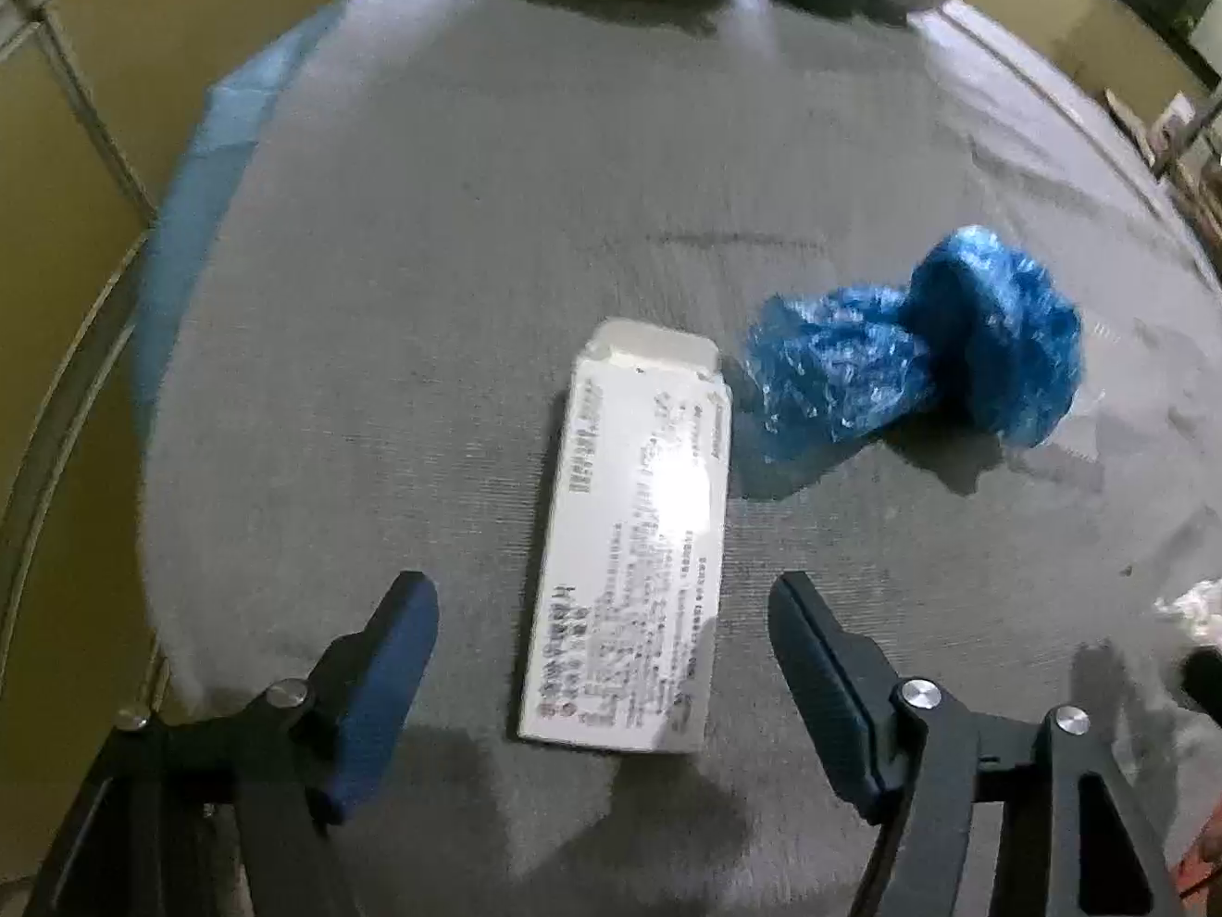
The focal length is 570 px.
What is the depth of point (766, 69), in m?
0.261
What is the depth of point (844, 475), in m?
0.174
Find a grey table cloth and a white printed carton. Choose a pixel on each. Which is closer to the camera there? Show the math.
Grey table cloth: pixel (508, 215), depth: about 19.6 cm
White printed carton: pixel (633, 548), depth: about 14.2 cm
Depths: 14.2 < 19.6
Closer to the camera: white printed carton
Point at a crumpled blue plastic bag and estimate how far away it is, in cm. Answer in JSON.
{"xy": [916, 363], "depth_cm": 16.1}
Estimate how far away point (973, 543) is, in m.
0.170
